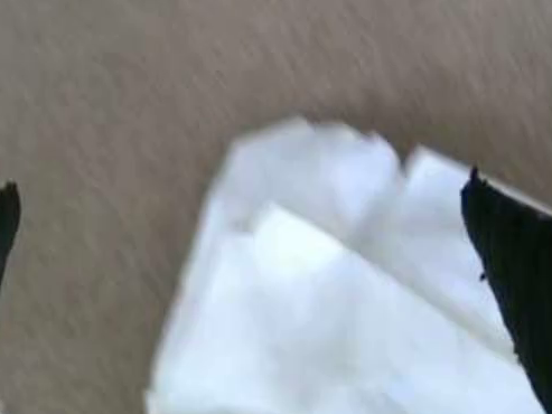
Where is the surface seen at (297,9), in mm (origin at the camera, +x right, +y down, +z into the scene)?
(10, -79, 294)

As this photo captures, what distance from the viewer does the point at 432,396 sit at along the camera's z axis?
24.3 centimetres

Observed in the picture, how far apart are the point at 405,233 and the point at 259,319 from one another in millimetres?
71

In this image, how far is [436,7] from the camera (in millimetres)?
283

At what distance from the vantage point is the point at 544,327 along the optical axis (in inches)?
4.08

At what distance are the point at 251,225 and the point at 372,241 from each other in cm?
5.5

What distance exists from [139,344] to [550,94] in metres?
0.224

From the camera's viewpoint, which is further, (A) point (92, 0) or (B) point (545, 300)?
(A) point (92, 0)

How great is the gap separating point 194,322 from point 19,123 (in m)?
0.150

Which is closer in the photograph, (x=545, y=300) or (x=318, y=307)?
(x=545, y=300)

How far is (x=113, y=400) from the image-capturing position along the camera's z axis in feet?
0.962

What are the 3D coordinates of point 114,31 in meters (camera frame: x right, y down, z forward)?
(-0.095, -0.077, 0.310)

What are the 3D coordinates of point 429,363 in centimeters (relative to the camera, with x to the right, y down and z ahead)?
(6.4, 5.0, 24.3)

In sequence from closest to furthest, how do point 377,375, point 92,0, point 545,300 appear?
point 545,300, point 377,375, point 92,0

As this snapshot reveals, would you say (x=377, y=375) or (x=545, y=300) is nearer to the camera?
(x=545, y=300)

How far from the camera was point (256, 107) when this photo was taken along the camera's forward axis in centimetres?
29.3

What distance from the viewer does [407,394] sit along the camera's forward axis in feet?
0.803

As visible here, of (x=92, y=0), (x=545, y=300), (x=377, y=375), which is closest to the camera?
(x=545, y=300)

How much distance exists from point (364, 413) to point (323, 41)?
0.140 metres

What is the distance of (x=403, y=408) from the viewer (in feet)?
0.805

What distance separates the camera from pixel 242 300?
25.9 cm

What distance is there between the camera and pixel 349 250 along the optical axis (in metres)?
0.250

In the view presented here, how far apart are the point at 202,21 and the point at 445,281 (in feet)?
0.532
